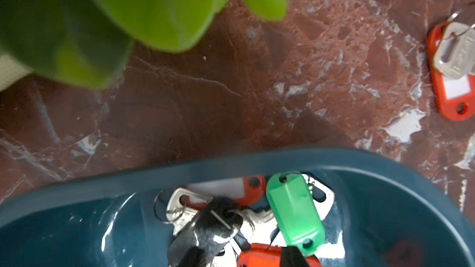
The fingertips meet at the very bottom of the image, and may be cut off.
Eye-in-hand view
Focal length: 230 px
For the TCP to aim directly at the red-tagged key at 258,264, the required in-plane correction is 0.3 in to the right and 1.2 in down.
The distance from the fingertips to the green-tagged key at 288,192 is 1.5 in.
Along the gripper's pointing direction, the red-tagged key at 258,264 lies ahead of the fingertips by 0.7 in.
